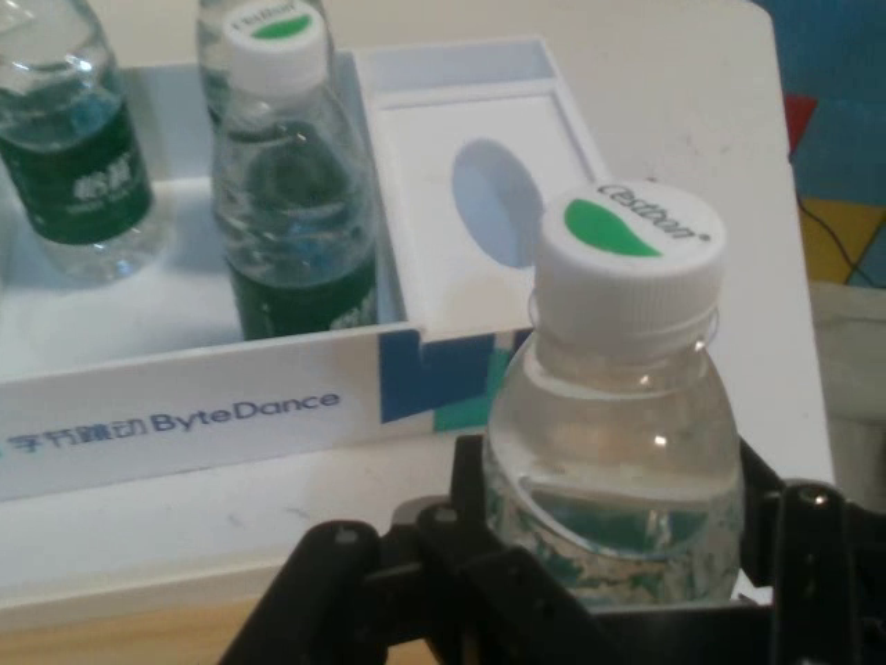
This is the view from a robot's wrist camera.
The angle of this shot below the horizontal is 51°.
